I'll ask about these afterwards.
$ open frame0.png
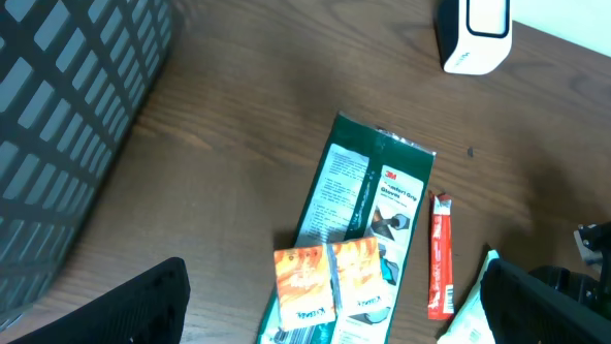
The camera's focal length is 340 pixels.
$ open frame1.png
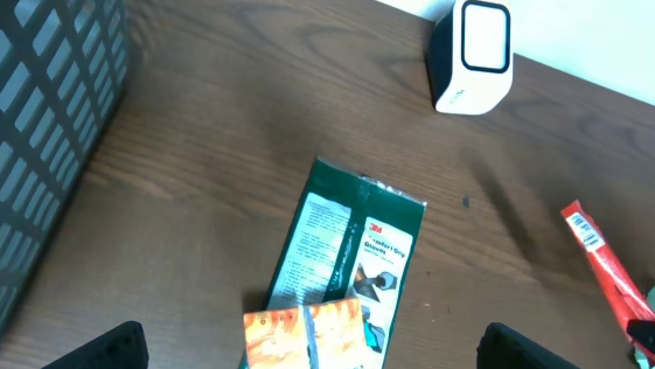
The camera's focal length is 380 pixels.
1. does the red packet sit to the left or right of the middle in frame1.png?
right
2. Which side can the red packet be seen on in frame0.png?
right
